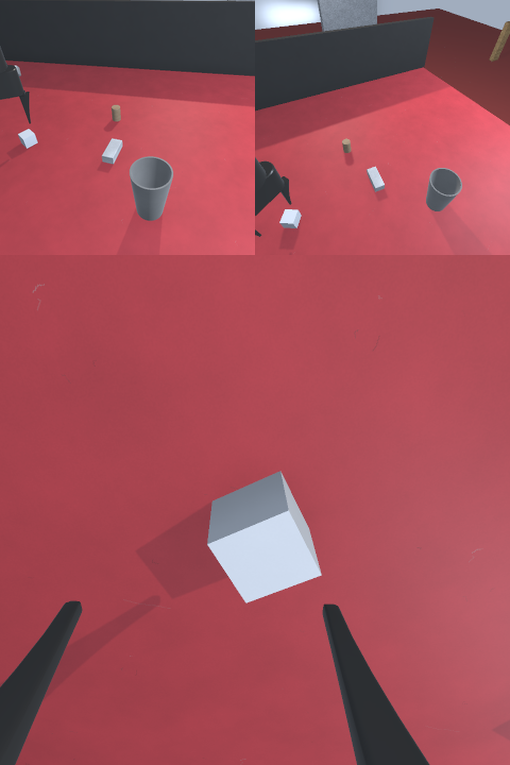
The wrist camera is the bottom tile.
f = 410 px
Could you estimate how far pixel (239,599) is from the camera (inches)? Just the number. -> 7.9
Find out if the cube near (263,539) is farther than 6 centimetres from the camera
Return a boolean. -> true
